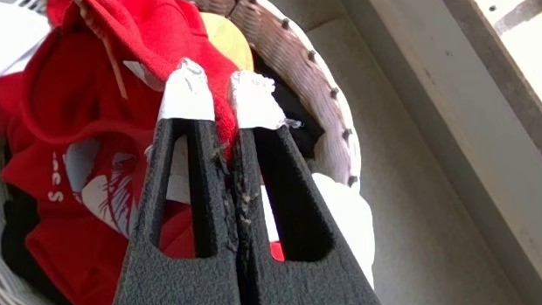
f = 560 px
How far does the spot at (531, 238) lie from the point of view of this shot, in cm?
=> 77.6 centimetres
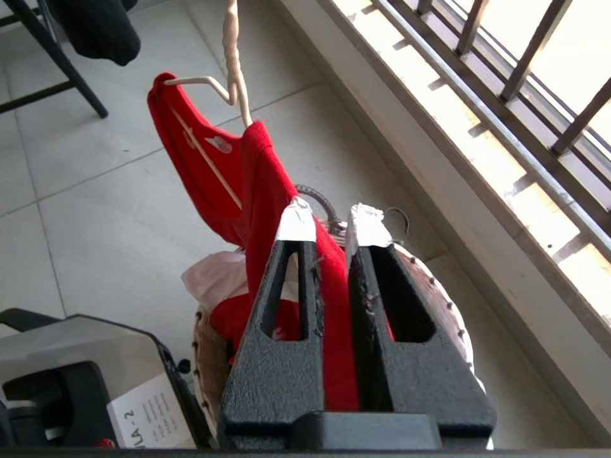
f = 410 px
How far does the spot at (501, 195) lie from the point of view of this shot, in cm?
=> 69.7 centimetres
